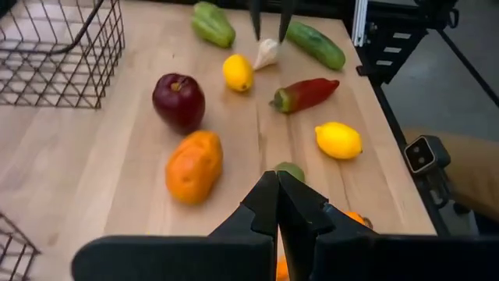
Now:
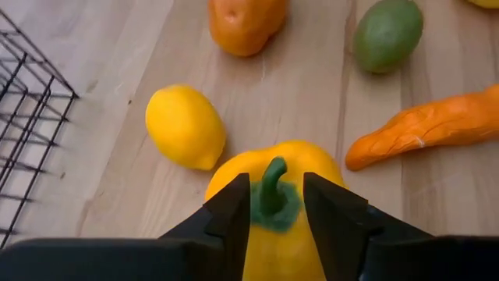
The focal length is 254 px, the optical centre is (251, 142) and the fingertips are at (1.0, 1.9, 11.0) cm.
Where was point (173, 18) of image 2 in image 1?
[128, 168]
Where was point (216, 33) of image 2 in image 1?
[172, 187]
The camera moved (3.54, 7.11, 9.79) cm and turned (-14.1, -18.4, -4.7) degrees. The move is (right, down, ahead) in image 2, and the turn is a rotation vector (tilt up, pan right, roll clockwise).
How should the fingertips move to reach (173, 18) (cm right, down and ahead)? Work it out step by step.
Same point in image 1: (128, 168)
Lens distortion: small
Corrected for the turn = (128, 168) rotated by (14.1, 18.4, 4.7) degrees = (218, 99)
Shift in y = 99 − 18 = 81 px
Pixels from centre = 99 − 142 = -43 px
Depth = (focal length × move down − pixels from centre × move ahead) / shift = (254 × 7.11 − (-43) × 9.79) / 81 = (1805.94 − (-420.97)) / 81 = 2226.91 / 81 = 27.5 cm
Right of the camera ≈ -8.5 cm
Down from the camera ≈ -13.6 cm
From the fingertips = (right, down, depth) − fingertips = (-8.5, -13.6, 27.5) − (1.0, 1.9, 11.0) = (-9.5, -15.5, 16.5) cm
Between the fingers? no
